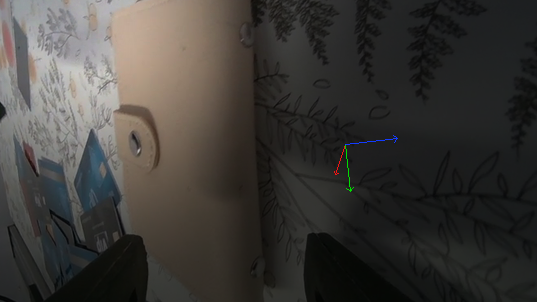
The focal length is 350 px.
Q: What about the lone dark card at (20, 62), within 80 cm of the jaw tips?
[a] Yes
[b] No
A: a
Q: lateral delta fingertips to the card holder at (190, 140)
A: left by 1.3 cm
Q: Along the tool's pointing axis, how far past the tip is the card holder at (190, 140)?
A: 2.6 cm
